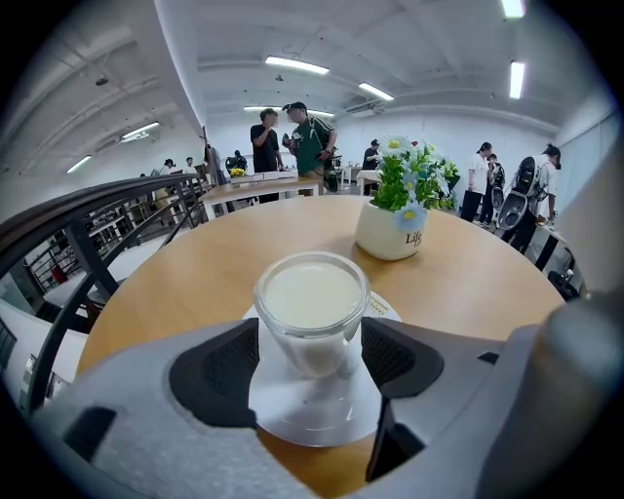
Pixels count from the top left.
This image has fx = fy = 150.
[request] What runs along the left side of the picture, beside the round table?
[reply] A dark railing
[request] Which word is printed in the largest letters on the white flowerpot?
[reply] Life
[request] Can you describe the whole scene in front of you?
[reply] A gripper is around a clear cup of pale, milky liquid on a white saucer, on a round wooden table. A potted plant with flowers also sits on the table. Behind it is a large white room with long ceiling lights, more tables and several people standing around.
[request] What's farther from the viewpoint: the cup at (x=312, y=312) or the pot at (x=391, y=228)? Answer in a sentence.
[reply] When the cup at (x=312, y=312) and the pot at (x=391, y=228) are compared by camera distance, the farther is the pot.
